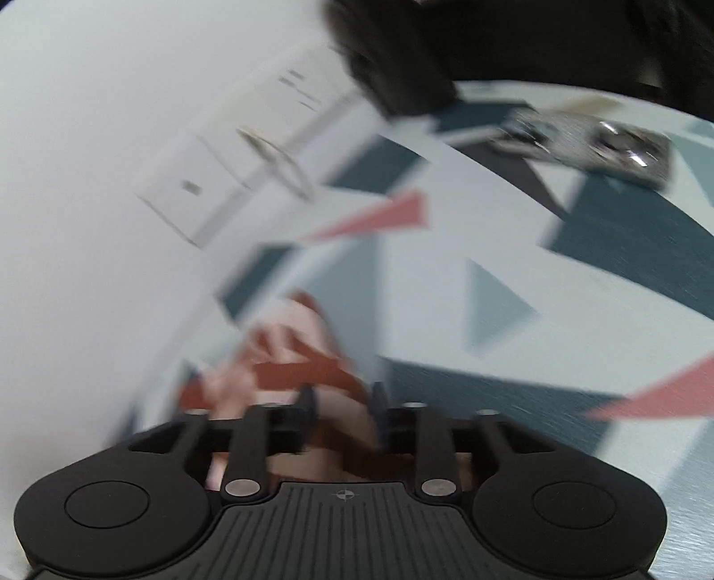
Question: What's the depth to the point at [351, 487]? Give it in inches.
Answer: 2.3

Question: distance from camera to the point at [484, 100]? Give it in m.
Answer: 0.326

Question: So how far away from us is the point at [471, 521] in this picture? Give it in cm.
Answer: 4.7

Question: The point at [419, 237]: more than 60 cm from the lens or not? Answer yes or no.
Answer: no

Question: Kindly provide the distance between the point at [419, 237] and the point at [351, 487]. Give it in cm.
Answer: 22.6

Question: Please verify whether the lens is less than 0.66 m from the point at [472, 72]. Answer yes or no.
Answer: yes

